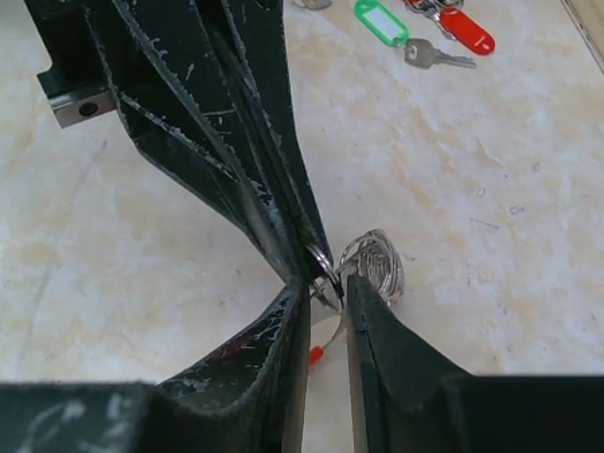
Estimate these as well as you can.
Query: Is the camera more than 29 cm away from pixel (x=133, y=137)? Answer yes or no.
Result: No
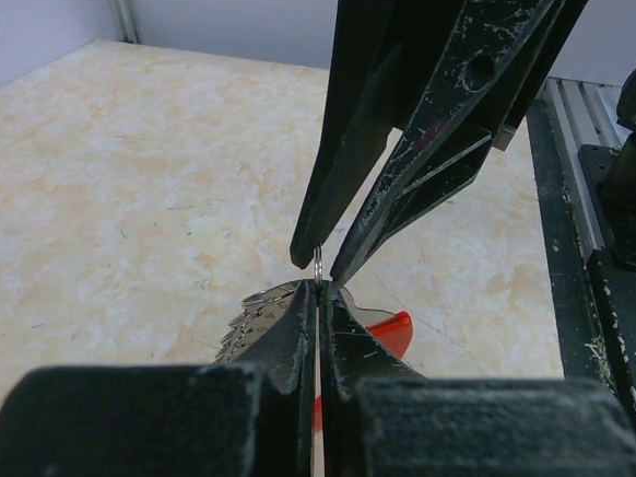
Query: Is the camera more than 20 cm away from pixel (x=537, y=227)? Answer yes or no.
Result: Yes
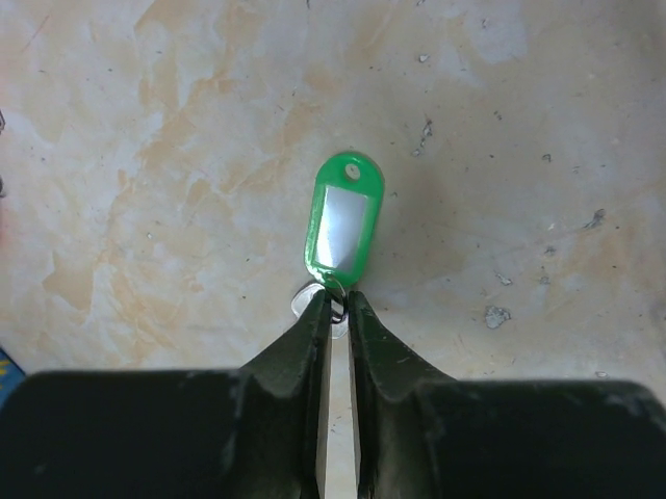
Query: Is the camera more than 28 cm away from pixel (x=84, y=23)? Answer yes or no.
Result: No
